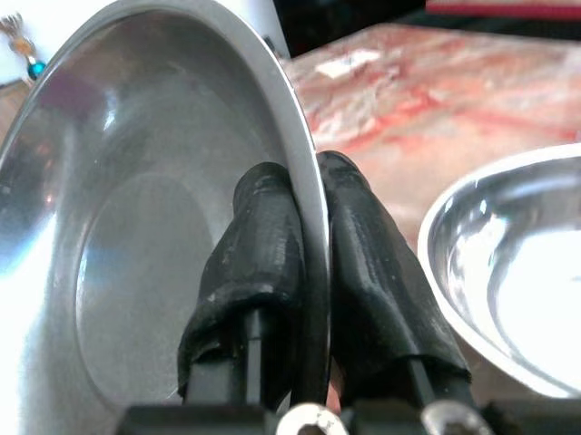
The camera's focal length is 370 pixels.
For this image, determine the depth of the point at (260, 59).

That's 8.6cm.

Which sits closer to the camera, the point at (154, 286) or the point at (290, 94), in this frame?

The point at (290, 94) is closer.

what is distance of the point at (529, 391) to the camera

Maybe 12.6cm.

